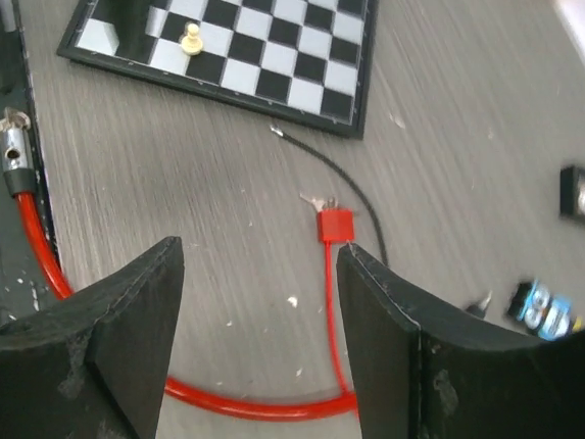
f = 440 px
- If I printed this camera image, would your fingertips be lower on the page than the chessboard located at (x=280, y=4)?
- yes
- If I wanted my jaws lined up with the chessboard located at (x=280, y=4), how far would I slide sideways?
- 0.6 in to the right
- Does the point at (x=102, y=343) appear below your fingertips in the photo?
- yes
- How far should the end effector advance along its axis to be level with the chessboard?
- ~15.8 in
